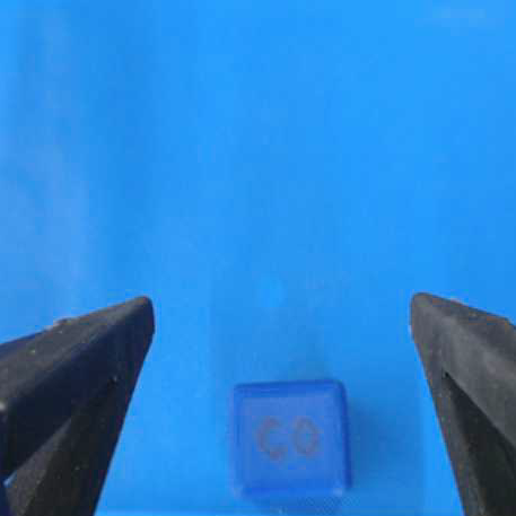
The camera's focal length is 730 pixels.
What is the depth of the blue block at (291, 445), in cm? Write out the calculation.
True size ≈ 3.4 cm
Opposite edges: (233, 448), (348, 443)
Size in pixels = √((348 − 233)² + (448 − 443)²) = 115 px
Distance = focal length × true size / size in pixels = 730 × 3.4 / 115 = 21.6 cm
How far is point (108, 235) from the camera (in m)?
0.308
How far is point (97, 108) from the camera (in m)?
0.324
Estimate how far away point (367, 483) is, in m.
0.276
